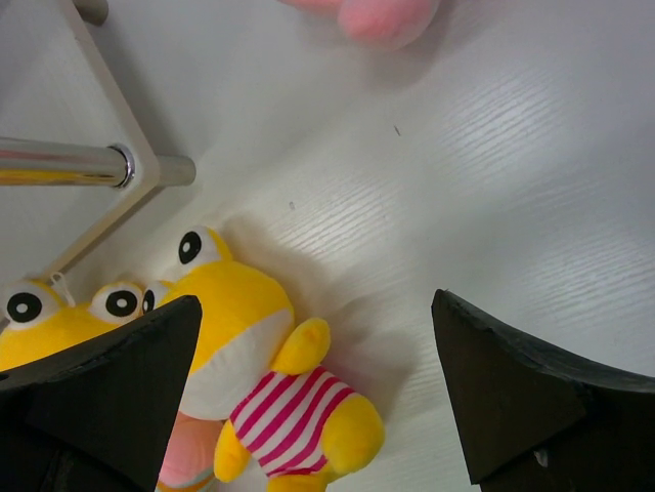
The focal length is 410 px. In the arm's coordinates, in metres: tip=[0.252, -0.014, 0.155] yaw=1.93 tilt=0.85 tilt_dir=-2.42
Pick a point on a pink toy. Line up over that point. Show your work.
Pink toy: pixel (390, 25)
Where the gripper would land: (399, 259)
Error right in the picture ≈ 0.014 m (measured parallel to the ground, though from here the point appears left of the landing spot)
Error up in the picture ≈ 0.118 m
Picture right, in the arm's axes = (cos(yaw), sin(yaw)) = (cos(1.93), sin(1.93)) = (-0.352, 0.936)
Picture up, in the arm's axes = (-sin(yaw), cos(yaw)) = (-0.936, -0.352)
Move = error right × picture right + error up × picture up = 0.014 × (-0.352, 0.936) + 0.118 × (-0.936, -0.352) = (-0.115, -0.028) m
New position = tip + move = (0.252, -0.014) + (-0.115, -0.028) = (0.137, -0.042) m
Length of the move = √((-0.115)² + (-0.028)²) = 0.118 m
Already lined up (within 0.02 m)? 0.118 ≥ 0.02, so no
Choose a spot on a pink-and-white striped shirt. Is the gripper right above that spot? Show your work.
Pink-and-white striped shirt: pixel (278, 422)
Where the gripper would land: (399, 259)
Error right in the picture ≈ -0.058 m
Error up in the picture ≈ -0.096 m
Picture right, in the arm's axes = (cos(yaw), sin(yaw)) = (cos(1.93), sin(1.93)) = (-0.352, 0.936)
Picture up, in the arm's axes = (-sin(yaw), cos(yaw)) = (-0.936, -0.352)
Move = error right × picture right + error up × picture up = -0.058 × (-0.352, 0.936) + (-0.096) × (-0.936, -0.352) = (0.110, -0.020) m
New position = tip + move = (0.252, -0.014) + (0.110, -0.020) = (0.362, -0.034) m
Length of the move = √(0.110² + (-0.020)²) = 0.112 m
Lined up (within 0.02 m)? 0.112 ≥ 0.02, so no
